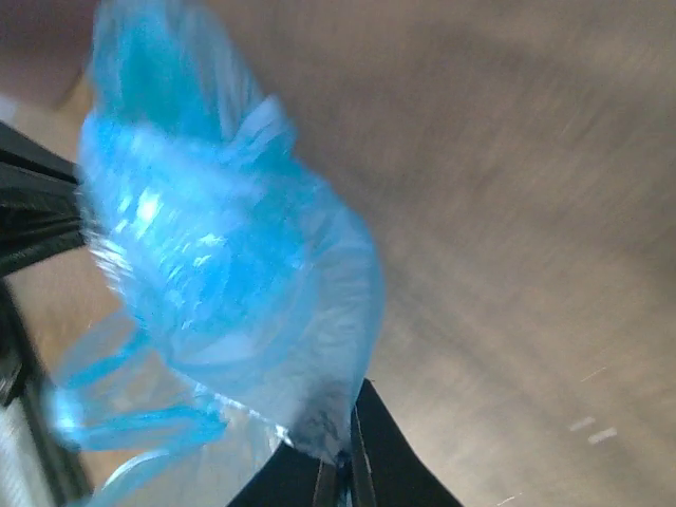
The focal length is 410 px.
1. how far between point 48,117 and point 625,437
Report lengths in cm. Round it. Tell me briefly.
Measured in 3D, the distance from point 48,117 to point 625,437 is 66 cm.
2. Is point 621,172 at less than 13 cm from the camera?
No.
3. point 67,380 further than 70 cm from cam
No.
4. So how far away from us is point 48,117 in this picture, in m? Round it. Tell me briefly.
Seen from the camera, point 48,117 lies at a depth of 0.53 m.
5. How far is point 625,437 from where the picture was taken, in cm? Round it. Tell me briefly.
The range from the camera to point 625,437 is 16 cm.
